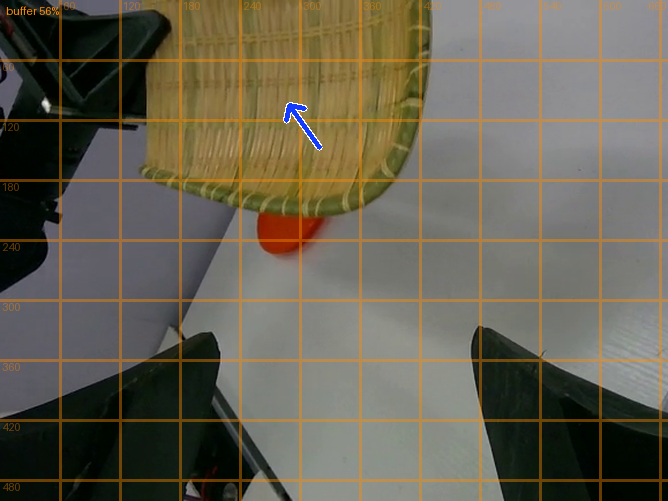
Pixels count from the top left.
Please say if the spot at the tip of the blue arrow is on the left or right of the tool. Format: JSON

{"value": "left"}

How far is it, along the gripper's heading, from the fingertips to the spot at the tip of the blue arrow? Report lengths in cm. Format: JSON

{"value_cm": 17.6}

